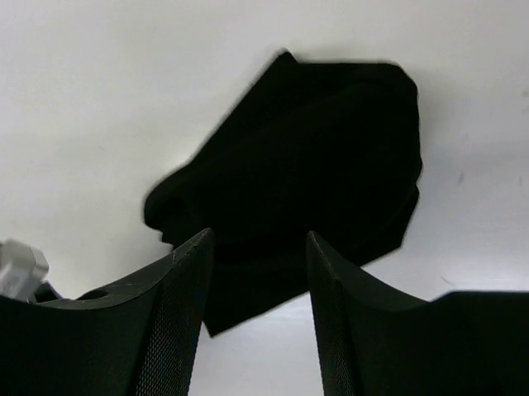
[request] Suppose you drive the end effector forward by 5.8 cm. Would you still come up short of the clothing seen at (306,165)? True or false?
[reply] True
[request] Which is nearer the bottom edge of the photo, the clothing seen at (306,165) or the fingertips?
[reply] The fingertips
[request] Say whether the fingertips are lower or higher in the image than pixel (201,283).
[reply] Higher
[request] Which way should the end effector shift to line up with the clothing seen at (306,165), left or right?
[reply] Right
